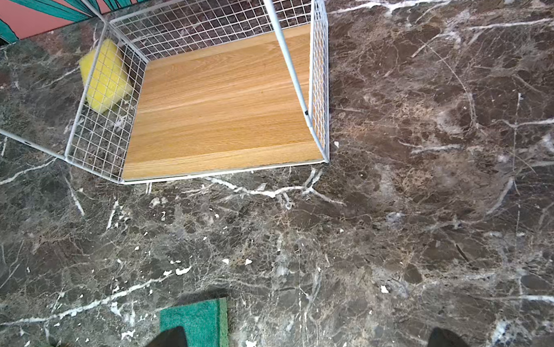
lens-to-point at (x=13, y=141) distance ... 55.7 cm
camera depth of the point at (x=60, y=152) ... 50.0 cm
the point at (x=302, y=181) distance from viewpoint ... 32.5 cm
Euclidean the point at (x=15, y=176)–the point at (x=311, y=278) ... 54.6 cm
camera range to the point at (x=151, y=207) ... 39.2 cm
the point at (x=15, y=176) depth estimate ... 51.9 cm
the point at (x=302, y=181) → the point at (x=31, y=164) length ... 48.6 cm
